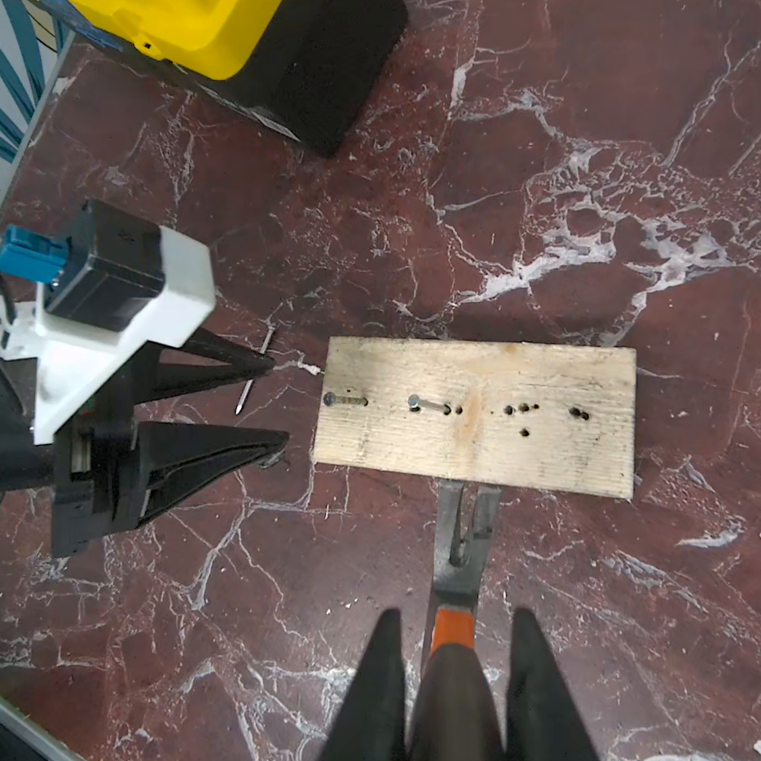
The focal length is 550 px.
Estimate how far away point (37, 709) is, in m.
0.42
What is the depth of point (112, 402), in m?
0.23
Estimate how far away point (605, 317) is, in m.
0.37
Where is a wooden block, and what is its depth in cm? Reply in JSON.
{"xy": [572, 454], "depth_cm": 31.5}
